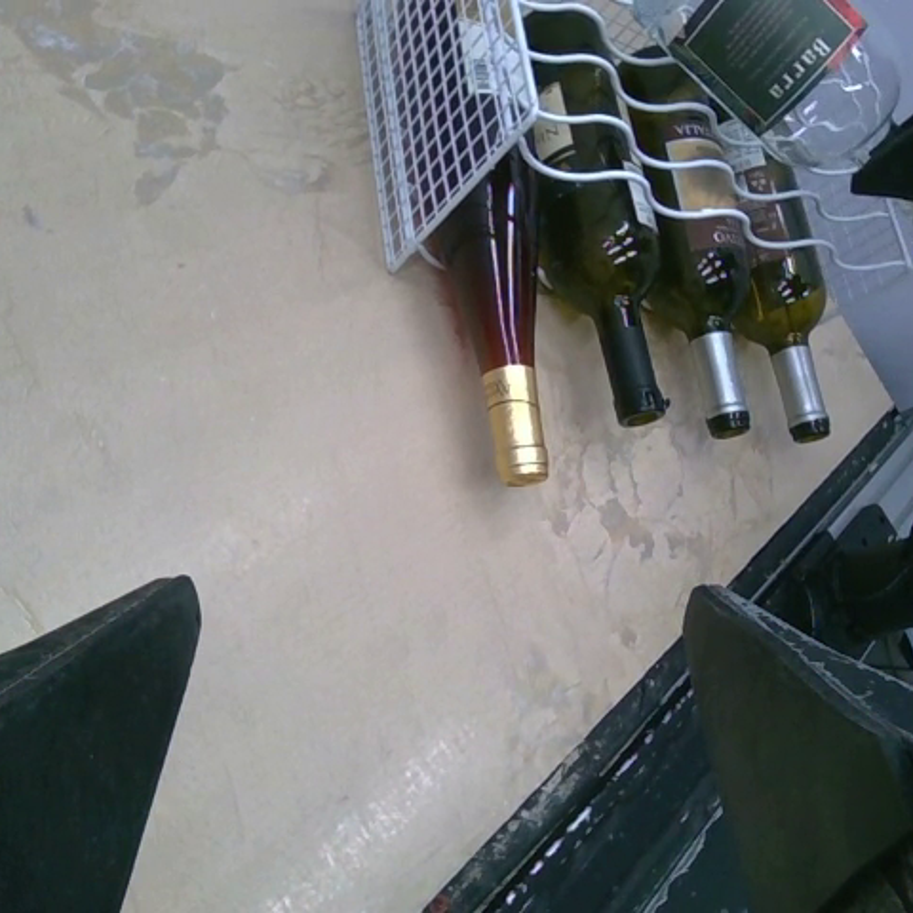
Query: The wine rack at (444, 52) doesn't move. Which way, right or left, does the green bottle at (602, 238) need to travel in the image to reach it?
Result: left
Query: Considering only the image's vertical axis, to reach the green bottle at (602, 238), which way does the wine rack at (444, 52) need to move?
Result: down
Query: Would moving the gripper ahead by 70 cm leave its fingertips short of the green bottle at (602, 238)?
Result: no
